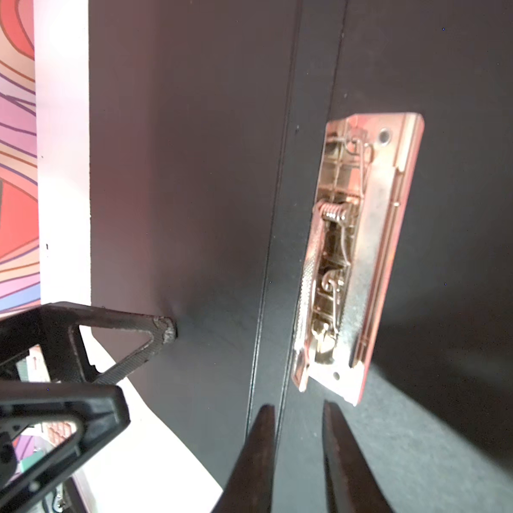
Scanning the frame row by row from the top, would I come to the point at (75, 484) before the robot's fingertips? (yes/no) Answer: No
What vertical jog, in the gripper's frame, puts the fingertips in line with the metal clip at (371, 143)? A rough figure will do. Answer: Up: 76 millimeters
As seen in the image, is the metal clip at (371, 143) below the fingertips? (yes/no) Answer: No
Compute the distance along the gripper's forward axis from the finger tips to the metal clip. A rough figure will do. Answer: Approximately 42 millimeters
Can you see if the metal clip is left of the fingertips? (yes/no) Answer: No
